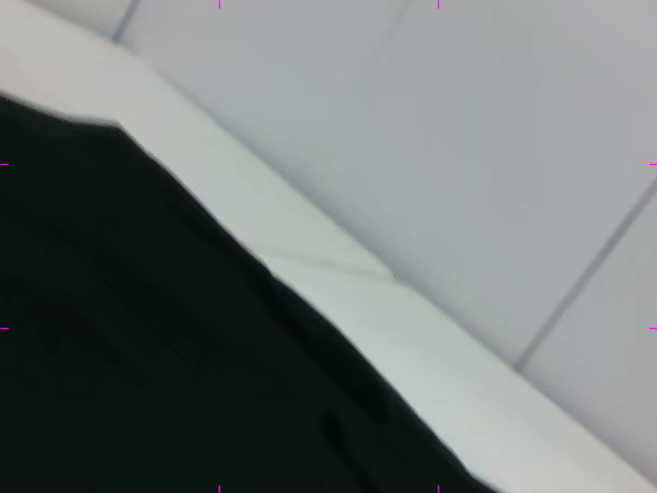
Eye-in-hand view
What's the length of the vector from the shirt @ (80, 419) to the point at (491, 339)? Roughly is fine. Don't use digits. Seventy-four centimetres.
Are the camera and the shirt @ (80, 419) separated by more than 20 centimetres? Yes.
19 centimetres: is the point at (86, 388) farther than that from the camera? Yes.
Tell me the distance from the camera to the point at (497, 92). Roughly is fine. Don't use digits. One hundred eight centimetres.
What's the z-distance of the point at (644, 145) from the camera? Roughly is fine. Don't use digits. One hundred centimetres.
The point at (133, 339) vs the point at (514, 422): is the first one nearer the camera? Yes.
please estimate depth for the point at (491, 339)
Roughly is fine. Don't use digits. One hundred six centimetres.
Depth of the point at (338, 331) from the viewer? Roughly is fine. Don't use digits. Seventy centimetres.
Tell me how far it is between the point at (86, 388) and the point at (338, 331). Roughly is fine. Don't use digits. Thirty-one centimetres.
